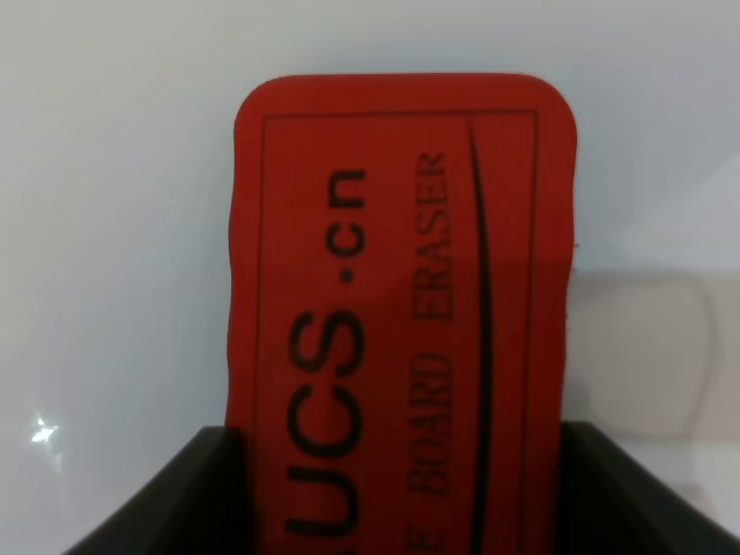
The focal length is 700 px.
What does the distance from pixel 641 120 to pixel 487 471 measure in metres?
0.060

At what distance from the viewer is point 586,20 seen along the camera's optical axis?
0.113m

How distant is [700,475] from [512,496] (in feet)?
0.133

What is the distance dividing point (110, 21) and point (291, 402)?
69 mm

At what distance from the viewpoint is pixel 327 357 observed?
0.334ft

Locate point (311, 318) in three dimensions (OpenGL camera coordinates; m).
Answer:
(-0.008, -0.006, -0.102)

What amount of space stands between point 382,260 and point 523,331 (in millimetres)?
22

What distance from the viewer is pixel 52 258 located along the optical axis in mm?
119

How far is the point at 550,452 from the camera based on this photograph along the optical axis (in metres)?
0.099

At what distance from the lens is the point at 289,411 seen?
0.103m

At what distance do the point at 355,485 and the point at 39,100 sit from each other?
0.263 ft

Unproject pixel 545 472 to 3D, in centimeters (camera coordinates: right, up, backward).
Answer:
(2.5, -2.8, -9.9)

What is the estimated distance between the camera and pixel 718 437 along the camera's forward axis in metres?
0.119

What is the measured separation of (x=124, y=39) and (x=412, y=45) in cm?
4.7

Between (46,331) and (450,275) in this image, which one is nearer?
(450,275)

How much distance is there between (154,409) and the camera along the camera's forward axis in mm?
121

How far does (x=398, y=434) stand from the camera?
101 millimetres

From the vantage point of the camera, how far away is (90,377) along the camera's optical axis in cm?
12.1

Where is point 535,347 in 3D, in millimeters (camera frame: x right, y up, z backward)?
(23, -10, -98)

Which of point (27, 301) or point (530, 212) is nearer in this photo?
point (530, 212)
